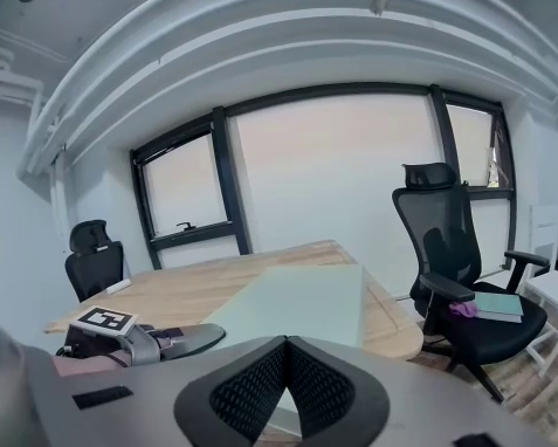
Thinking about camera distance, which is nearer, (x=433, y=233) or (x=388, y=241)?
(x=433, y=233)

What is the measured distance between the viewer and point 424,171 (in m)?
0.760

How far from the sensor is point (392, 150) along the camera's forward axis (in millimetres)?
1046

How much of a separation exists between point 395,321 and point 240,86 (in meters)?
1.302

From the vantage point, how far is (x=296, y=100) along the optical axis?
3.614 feet

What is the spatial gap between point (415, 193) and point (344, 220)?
1.582ft

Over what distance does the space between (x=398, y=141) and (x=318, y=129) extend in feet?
1.819

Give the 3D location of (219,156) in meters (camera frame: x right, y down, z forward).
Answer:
(-0.398, -0.453, 1.146)

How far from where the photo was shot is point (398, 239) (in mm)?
1093

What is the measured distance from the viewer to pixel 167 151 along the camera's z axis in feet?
4.055

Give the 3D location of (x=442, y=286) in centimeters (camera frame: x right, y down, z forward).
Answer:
(49.1, 17.4, 38.6)

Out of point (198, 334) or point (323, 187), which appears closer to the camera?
point (198, 334)

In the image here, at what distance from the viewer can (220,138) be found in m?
1.128

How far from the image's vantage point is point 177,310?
0.408 metres

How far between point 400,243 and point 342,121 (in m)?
0.940

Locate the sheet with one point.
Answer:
[295,295]

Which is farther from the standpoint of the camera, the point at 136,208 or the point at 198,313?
the point at 136,208

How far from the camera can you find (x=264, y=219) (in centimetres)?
122.3
